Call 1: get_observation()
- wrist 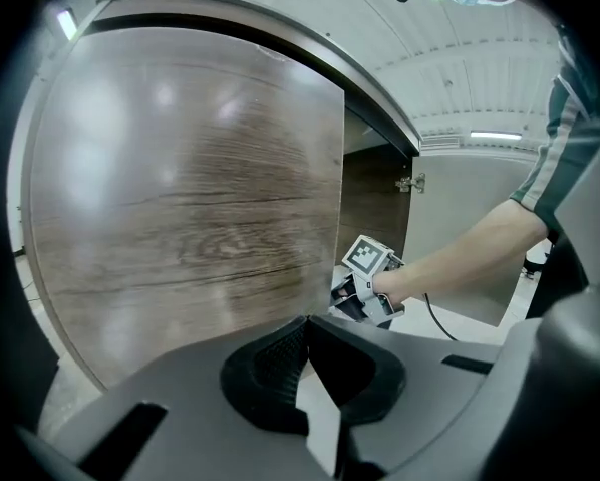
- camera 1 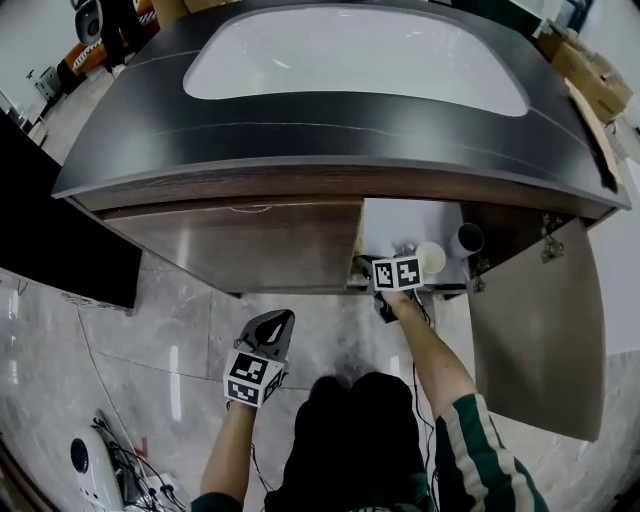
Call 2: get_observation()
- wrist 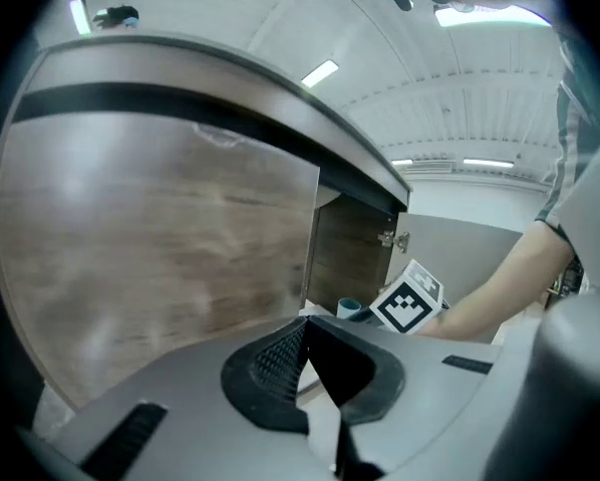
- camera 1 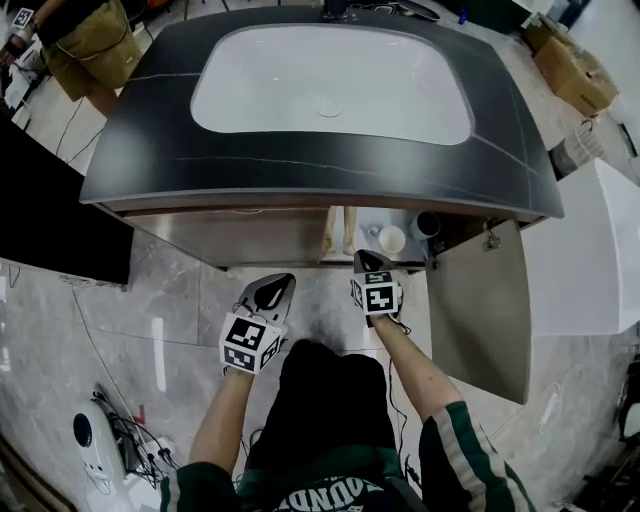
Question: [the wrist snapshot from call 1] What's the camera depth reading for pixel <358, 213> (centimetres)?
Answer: about 61.2 centimetres

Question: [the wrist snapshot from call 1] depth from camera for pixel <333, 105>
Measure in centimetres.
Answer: about 17.5 centimetres

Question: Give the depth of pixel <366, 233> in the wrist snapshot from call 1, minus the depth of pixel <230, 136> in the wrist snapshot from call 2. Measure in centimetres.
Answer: 47.3 centimetres

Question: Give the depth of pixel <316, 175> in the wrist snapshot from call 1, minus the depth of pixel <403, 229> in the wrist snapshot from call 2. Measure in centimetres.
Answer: -20.3 centimetres

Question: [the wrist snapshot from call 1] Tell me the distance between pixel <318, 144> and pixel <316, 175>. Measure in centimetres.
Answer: about 4.1 centimetres

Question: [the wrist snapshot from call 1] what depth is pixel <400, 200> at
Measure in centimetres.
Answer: about 45.2 centimetres

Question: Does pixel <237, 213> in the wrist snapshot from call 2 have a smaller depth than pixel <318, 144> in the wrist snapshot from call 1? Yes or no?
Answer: yes

